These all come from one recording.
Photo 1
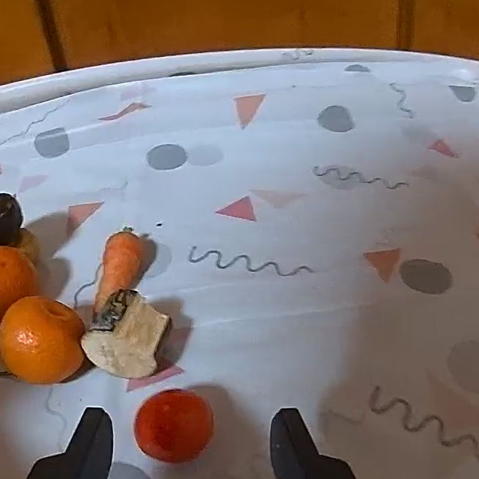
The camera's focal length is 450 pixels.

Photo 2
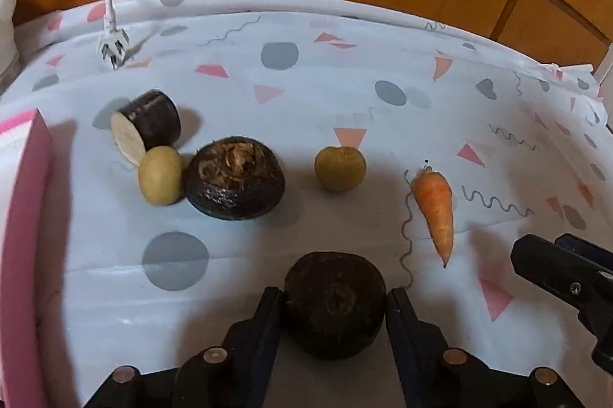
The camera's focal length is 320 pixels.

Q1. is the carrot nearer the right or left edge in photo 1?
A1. Left

